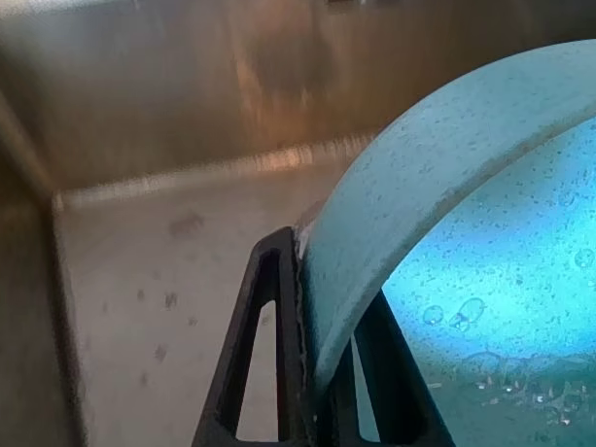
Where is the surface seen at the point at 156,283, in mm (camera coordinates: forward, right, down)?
(497, -114, 48)

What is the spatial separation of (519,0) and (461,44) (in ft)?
0.149

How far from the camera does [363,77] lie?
47.8 centimetres

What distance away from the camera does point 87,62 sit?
0.387m

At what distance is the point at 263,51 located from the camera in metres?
0.422

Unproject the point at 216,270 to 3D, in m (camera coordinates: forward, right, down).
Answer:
(0.506, -0.067, 0.038)

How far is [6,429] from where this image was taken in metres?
0.306

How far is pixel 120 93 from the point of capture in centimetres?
42.1

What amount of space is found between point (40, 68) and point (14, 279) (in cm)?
13.1

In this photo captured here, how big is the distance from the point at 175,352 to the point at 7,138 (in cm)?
19.7

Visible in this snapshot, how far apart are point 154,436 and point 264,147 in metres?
0.246

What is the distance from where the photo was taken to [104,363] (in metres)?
0.469

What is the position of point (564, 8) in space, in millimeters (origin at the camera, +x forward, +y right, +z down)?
(468, 181, -147)

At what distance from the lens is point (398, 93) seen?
0.510 m

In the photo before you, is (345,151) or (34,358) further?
(345,151)

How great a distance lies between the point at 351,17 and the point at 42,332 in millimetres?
291

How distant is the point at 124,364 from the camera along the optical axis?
47.1cm

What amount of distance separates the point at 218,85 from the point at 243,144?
0.082 m

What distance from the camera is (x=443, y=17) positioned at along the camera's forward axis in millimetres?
443
